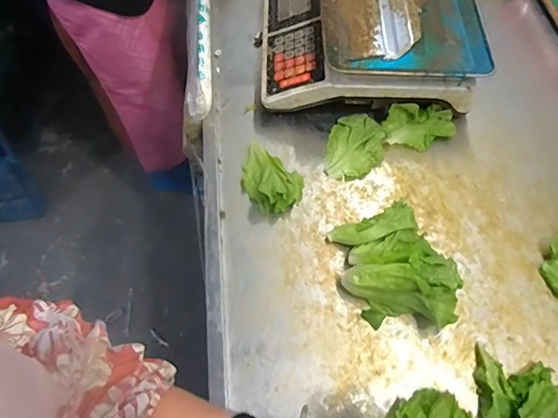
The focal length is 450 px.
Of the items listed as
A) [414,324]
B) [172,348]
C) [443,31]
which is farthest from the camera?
[172,348]

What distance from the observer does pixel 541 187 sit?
636 millimetres

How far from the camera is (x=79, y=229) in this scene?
1435 mm

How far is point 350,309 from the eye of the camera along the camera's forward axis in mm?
567

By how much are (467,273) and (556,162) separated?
23.8 cm

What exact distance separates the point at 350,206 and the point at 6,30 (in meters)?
1.062

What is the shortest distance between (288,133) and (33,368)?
1.480 ft

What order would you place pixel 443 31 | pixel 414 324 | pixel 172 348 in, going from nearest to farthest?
pixel 414 324 < pixel 443 31 < pixel 172 348

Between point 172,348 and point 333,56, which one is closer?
point 333,56

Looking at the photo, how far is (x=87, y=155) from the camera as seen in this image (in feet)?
4.993

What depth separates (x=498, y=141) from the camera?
2.193ft

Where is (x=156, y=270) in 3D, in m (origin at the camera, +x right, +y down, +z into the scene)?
(-0.356, 0.172, 1.383)

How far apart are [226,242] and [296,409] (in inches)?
8.21

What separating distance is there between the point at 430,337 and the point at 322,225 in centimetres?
18.9

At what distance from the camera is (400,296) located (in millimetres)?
539

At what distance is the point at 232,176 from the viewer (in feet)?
2.097

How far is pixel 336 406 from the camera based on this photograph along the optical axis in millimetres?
526

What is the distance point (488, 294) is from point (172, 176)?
43.11 inches

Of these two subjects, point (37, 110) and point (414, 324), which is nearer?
point (414, 324)

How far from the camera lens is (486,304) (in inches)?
22.48

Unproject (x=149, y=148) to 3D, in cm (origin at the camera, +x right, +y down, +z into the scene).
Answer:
(-31.2, -15.0, 110.9)

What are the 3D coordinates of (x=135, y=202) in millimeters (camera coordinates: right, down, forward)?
(-446, -27, 1461)

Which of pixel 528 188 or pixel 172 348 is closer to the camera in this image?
pixel 528 188
